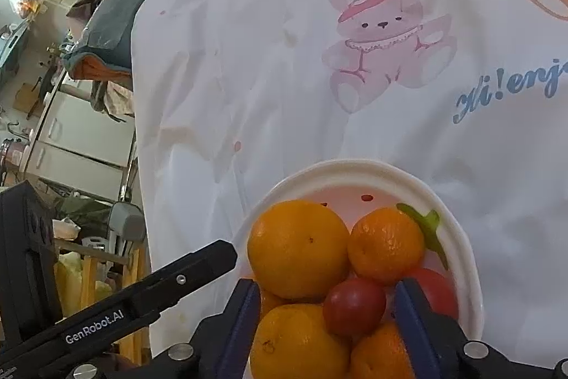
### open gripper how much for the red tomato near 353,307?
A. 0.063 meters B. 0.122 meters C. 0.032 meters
C

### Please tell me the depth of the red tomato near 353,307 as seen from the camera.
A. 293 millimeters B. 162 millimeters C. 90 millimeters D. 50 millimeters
B

